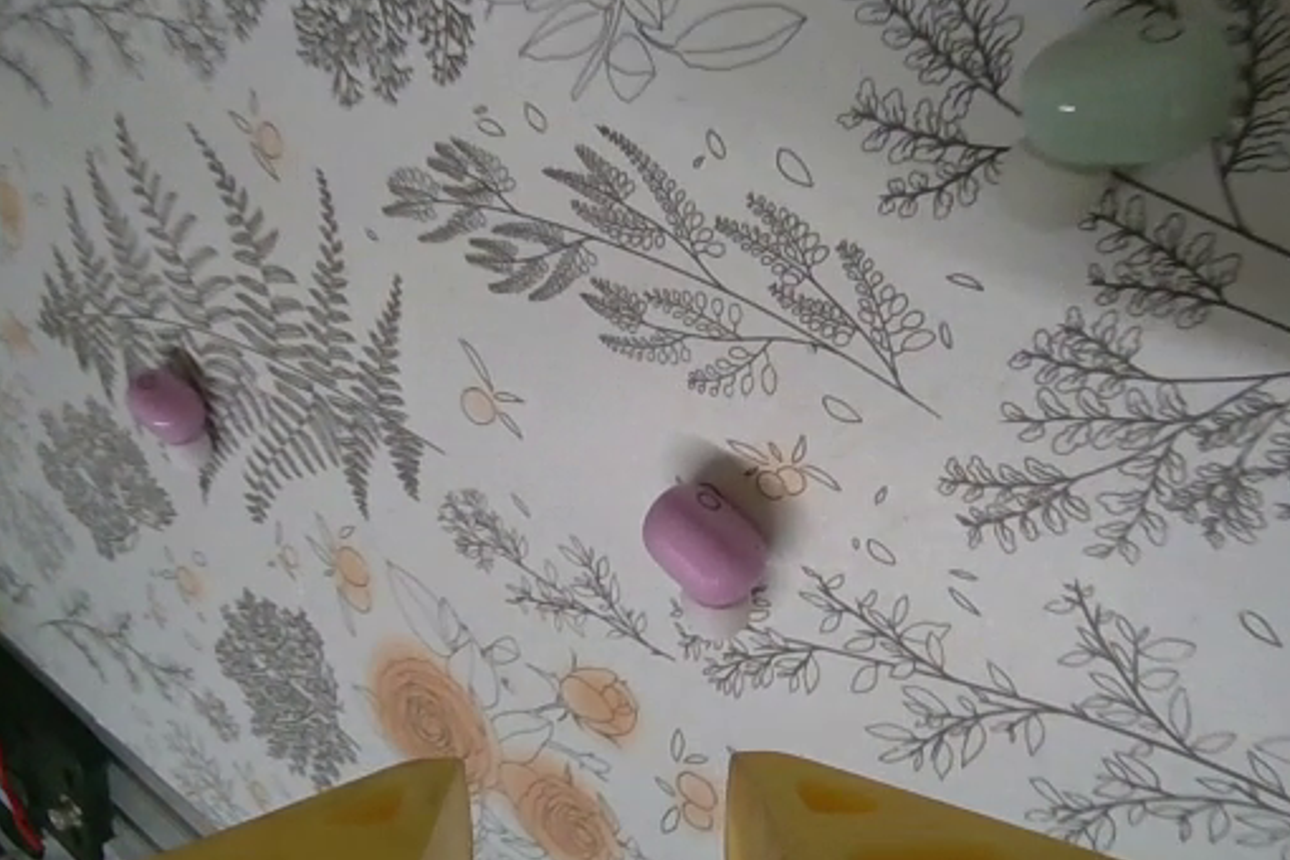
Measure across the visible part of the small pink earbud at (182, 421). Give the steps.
True size ≈ 2.7 cm
Opposite edges: (139, 375), (211, 452)
Apparent size = √((211 - 139)² + (452 - 375)²) = 105 px
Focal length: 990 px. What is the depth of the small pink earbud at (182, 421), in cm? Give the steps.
Distance = focal length · true size / apparent size = 990 · 2.7 / 105 = 25.5 cm
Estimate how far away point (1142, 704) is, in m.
0.138
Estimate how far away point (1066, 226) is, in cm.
12.5
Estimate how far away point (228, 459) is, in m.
0.257
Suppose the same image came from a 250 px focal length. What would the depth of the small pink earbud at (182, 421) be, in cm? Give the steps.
Distance = focal length · true size / apparent size = 250 · 2.7 / 105 = 6.4 cm
